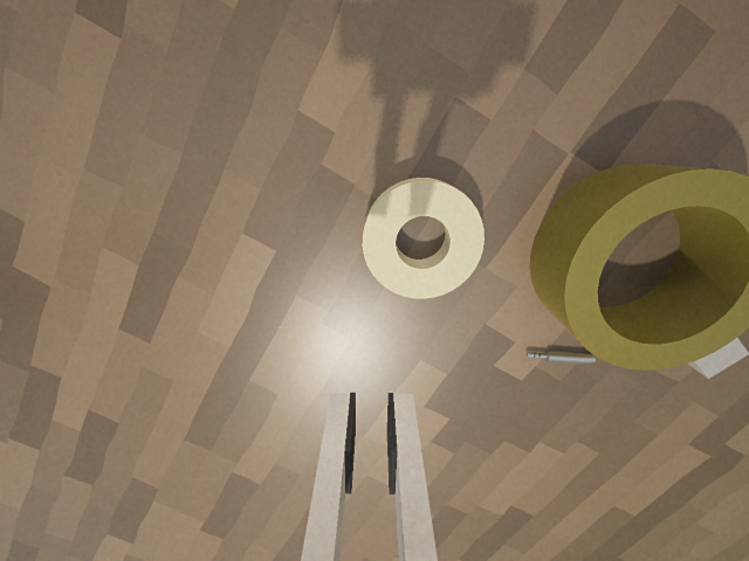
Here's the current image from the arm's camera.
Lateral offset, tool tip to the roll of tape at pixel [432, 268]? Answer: 3.6cm right.
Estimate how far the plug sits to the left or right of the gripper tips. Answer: 13.3cm right.
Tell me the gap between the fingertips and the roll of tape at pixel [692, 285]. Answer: Roughly 21.2cm.
